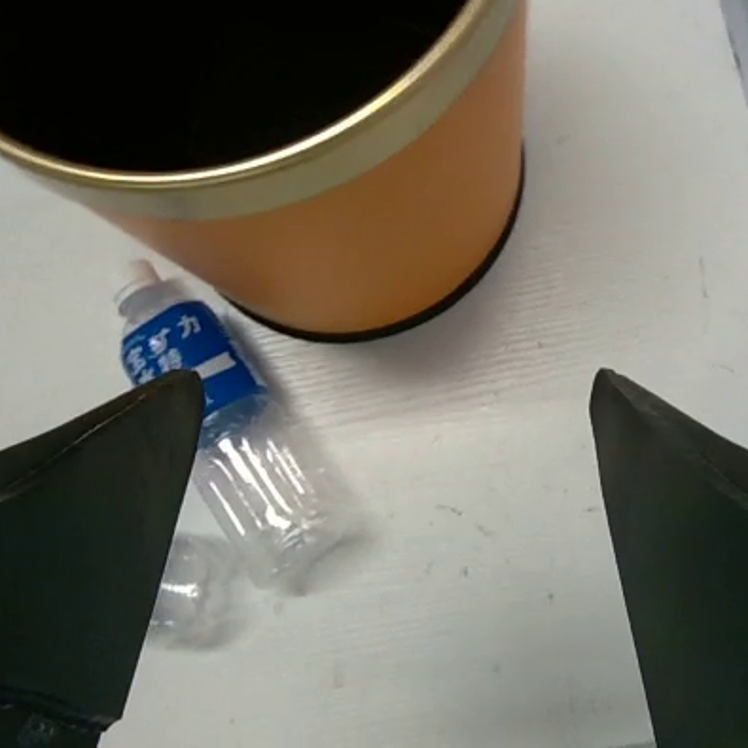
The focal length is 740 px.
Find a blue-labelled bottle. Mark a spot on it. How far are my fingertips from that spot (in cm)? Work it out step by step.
Where the fingertips would meet: at (395, 387), depth ≈ 14.9 cm
Blue-labelled bottle: at (277, 502), depth ≈ 45.5 cm
Ahead = object depth − fingertip depth = 45.5 − 14.9 = 30.6 cm
Right of the fingertips ≈ -8.5 cm
Down from the fingertips ≈ 10.5 cm
Total distance = √(ahead² + right² + down²) = √(30.6² + (-8.5)² + 10.5²) = 33.4 cm
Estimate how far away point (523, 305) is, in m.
0.466
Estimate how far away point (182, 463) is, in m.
0.142
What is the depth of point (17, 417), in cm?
48.0
